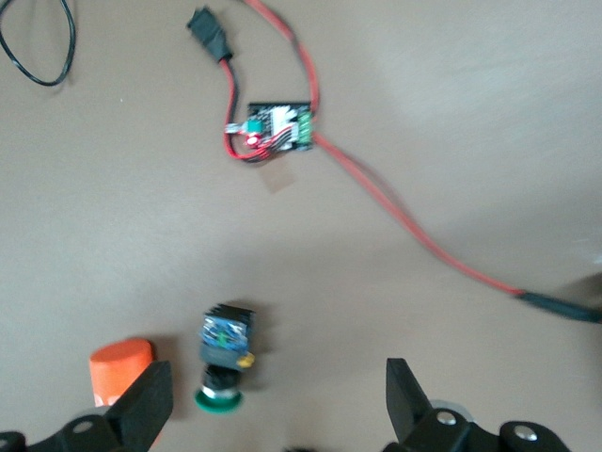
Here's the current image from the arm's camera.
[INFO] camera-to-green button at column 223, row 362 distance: 11.0 inches
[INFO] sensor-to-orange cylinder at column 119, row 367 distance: 11.2 inches
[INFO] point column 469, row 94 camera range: 10.0 inches
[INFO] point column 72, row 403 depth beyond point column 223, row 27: 2.6 inches
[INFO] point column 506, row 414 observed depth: 11.0 inches
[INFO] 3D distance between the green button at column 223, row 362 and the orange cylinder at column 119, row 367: 3.3 inches
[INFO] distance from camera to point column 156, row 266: 12.2 inches
